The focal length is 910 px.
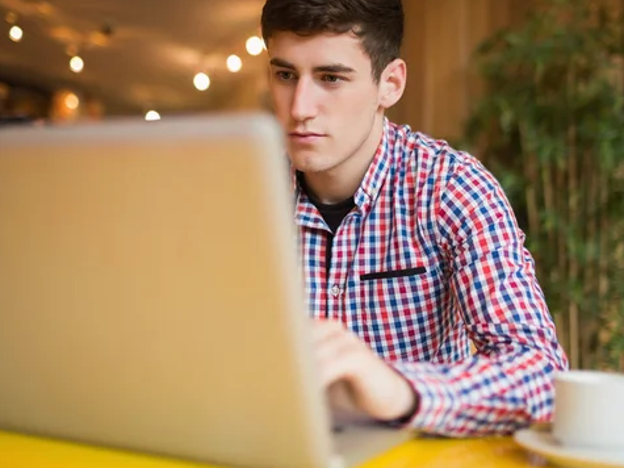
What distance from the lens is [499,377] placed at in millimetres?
1024

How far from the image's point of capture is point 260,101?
986 cm

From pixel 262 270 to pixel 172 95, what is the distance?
1095cm

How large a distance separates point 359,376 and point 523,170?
11.7ft

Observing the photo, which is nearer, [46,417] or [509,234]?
[46,417]

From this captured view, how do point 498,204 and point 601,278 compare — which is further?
point 601,278

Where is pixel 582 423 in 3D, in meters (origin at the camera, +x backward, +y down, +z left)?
(-0.83, 0.17, -0.25)

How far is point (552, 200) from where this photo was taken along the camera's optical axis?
4210mm

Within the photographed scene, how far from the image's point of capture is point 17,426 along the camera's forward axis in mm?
888

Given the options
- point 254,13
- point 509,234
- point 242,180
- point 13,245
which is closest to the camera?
point 242,180

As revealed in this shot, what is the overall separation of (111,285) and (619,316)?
3659mm

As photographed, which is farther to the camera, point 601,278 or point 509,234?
point 601,278

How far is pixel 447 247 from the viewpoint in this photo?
1541 mm

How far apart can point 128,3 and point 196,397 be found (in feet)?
21.5

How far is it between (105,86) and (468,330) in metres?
9.92

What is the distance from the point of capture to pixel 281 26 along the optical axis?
1.64 meters

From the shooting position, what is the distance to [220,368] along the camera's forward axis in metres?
0.70

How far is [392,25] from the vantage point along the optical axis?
1.76 metres

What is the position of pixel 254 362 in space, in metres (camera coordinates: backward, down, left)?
(-0.67, 0.09, 0.04)

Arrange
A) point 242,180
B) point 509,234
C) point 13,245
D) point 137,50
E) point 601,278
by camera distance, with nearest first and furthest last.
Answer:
point 242,180 < point 13,245 < point 509,234 < point 601,278 < point 137,50

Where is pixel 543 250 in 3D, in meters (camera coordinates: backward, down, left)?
(-4.14, 0.08, -1.06)

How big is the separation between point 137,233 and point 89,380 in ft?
0.51

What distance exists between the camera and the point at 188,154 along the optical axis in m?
0.65
